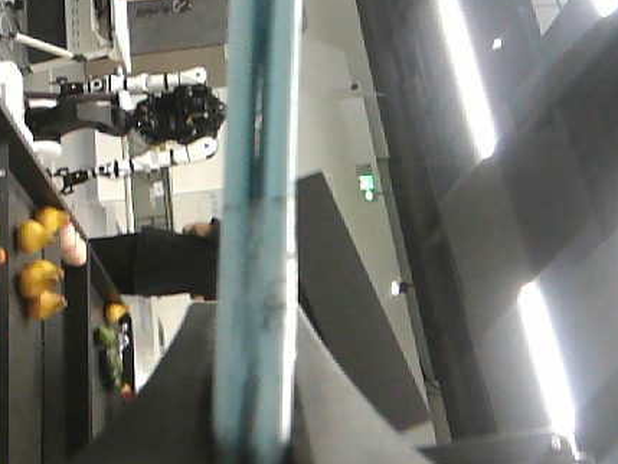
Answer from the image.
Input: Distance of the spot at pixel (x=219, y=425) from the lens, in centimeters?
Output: 7.8 cm
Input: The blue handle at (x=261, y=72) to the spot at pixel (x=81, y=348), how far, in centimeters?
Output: 227.2 cm
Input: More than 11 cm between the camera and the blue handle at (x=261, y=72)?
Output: no
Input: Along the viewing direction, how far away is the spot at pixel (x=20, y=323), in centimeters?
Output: 175.1 cm
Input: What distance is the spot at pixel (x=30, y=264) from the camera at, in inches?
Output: 72.9 in
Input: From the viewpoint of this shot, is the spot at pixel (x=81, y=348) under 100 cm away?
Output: no
